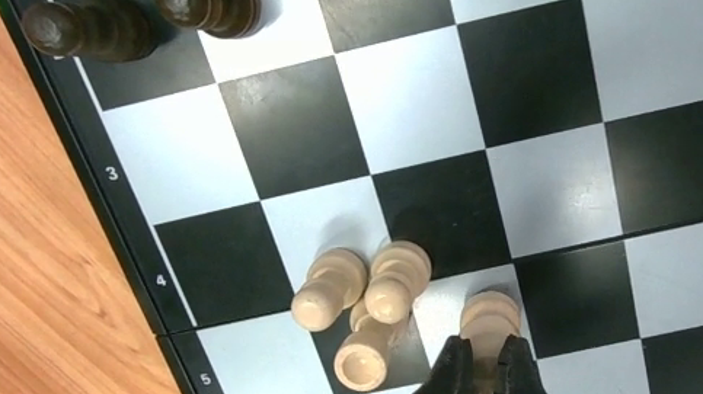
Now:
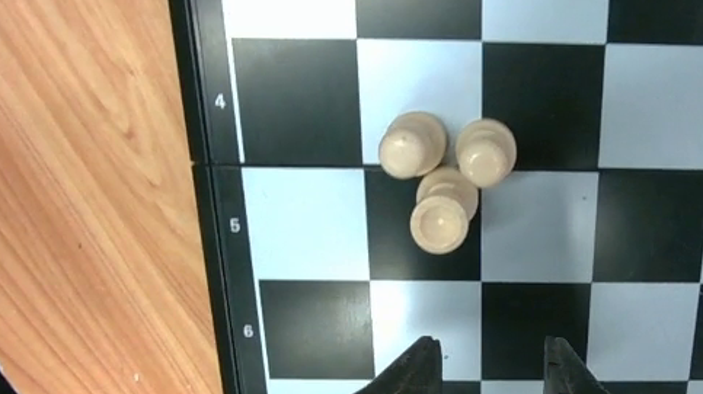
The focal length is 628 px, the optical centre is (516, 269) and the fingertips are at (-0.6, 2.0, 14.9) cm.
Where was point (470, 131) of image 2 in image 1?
[379, 262]
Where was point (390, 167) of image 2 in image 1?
[305, 325]
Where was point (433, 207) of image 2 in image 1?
[350, 354]
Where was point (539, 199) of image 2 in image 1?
[466, 298]
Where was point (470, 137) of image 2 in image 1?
[377, 271]
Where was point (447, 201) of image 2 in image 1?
[360, 347]
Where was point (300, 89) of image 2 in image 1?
[224, 254]
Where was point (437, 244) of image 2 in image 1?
[363, 384]
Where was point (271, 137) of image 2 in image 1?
[213, 299]
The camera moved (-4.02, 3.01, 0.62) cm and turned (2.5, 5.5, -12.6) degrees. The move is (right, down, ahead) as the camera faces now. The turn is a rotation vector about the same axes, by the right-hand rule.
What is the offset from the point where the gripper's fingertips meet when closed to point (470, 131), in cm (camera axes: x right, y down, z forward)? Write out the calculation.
In image 1: (379, 262)
Lens distortion: small
With the camera's turn undone = (379, 262) rotated by (-2.5, -5.5, 12.6) degrees = (317, 252)
Parallax in x = 317 - 470 = -153 px
Pixels from centre = 317 - 516 = -199 px
Depth = (focal length * move right - pixels from centre * move ahead) / parallax = (628 * (-4.02) - (-199) * 0.62) / (-153) = (-2524.56 - (-123.38)) / (-153) = -2401.18 / (-153) = 15.7 cm
Right of the camera = (x - centre x) * depth / focal length = (470 - 516) * 15.7 / 628 = -1.1 cm
Down from the camera = (y - centre y) * depth / focal length = (131 - 269) * 15.7 / 628 = -3.4 cm
Offset = (right, down, depth) - fingertips = (-1.1, -3.4, 15.7) - (-0.6, 2.0, 14.9) = (-0.5, -5.4, 0.8) cm
If I closed now, would that point be between the fingertips? no
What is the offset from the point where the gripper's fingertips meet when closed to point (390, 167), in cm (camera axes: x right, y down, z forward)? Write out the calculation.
In image 1: (305, 325)
Lens distortion: small
With the camera's turn undone = (305, 325) rotated by (-2.5, -5.5, 12.6) degrees = (224, 299)
Parallax in x = 224 - 390 = -166 px
Pixels from centre = 224 - 516 = -292 px
Depth = (focal length * move right - pixels from centre * move ahead) / parallax = (628 * (-4.02) - (-292) * 0.62) / (-166) = (-2524.56 - (-181.04)) / (-166) = -2343.52 / (-166) = 14.1 cm
Right of the camera = (x - centre x) * depth / focal length = (390 - 516) * 14.1 / 628 = -2.8 cm
Down from the camera = (y - centre y) * depth / focal length = (167 - 269) * 14.1 / 628 = -2.3 cm
Offset = (right, down, depth) - fingertips = (-2.8, -2.3, 14.1) - (-0.6, 2.0, 14.9) = (-2.2, -4.3, -0.8) cm
If I closed now, would that point be between the fingertips? no
